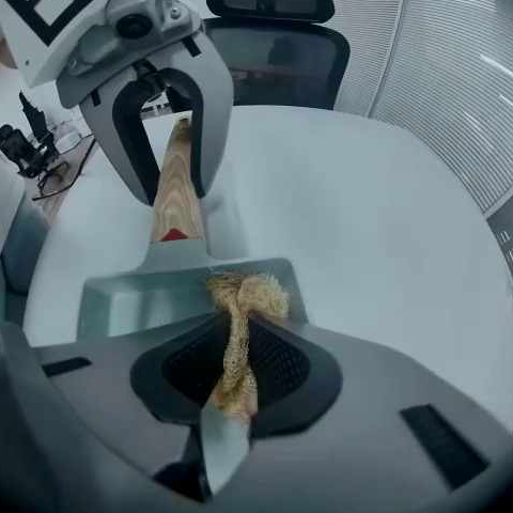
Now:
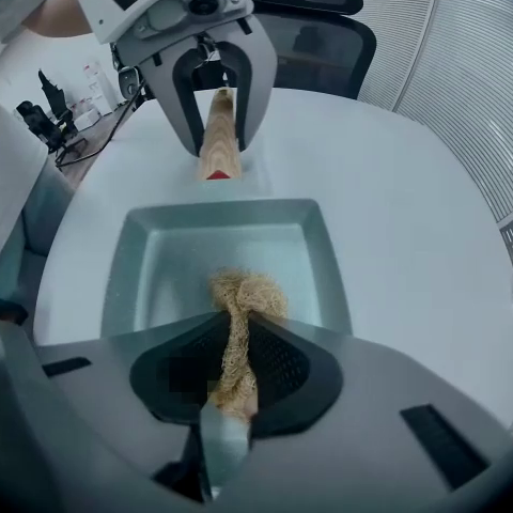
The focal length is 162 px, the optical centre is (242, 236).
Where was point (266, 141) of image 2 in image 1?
[237, 168]
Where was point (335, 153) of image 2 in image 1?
[312, 173]
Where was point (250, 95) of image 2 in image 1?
[203, 130]
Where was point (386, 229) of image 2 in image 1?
[373, 257]
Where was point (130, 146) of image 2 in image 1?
[98, 181]
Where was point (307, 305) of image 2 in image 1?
hidden
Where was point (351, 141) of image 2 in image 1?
[329, 157]
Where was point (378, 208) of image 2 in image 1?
[363, 234]
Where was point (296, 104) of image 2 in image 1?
[270, 120]
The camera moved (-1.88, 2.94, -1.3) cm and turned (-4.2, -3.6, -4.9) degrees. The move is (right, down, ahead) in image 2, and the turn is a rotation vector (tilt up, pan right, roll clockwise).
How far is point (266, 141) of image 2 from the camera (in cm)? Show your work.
Match in image 1: (237, 168)
Lens distortion: too large to triangulate
Depth ≈ 20.2 cm
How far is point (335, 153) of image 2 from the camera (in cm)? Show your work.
Match in image 1: (312, 173)
Lens distortion: too large to triangulate
Depth ≈ 19.2 cm
